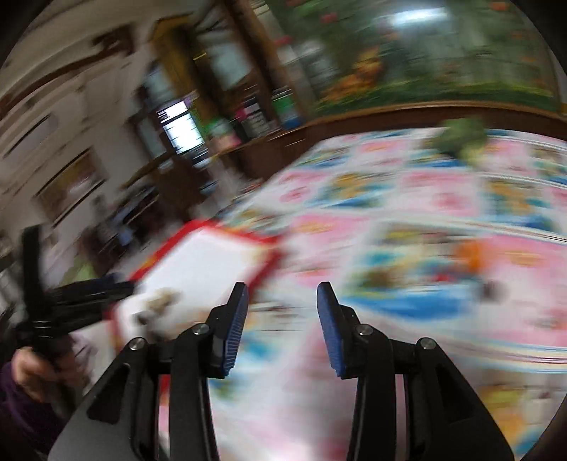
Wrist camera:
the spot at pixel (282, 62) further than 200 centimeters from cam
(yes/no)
No.

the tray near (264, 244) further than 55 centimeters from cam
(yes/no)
No.

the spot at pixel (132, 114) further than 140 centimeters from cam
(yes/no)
Yes.

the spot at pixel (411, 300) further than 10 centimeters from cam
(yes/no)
Yes.

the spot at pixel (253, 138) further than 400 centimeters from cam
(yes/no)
No.

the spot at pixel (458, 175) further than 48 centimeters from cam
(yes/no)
No.

